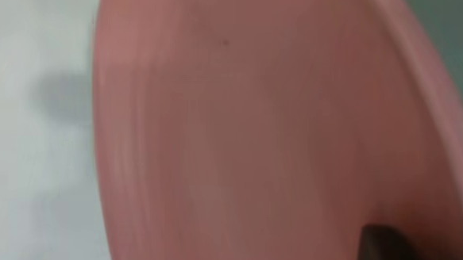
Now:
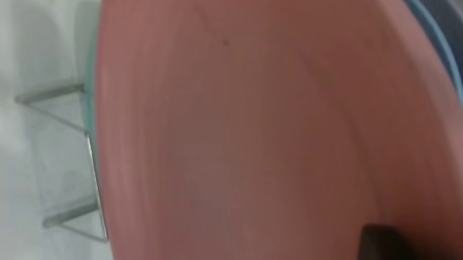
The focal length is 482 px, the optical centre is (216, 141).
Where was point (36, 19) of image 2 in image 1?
out of view
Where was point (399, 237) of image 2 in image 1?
on the gripper
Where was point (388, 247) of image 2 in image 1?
on the gripper
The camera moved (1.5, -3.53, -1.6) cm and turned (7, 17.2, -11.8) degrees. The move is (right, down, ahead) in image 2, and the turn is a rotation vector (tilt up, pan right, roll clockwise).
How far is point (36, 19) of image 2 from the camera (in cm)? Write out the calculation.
In image 1: out of view, so can't triangulate
Estimated depth ≈ 32.1 cm
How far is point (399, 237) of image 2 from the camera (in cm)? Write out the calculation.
In image 1: it moves with the camera, so can't triangulate
Estimated depth ≈ 11.6 cm
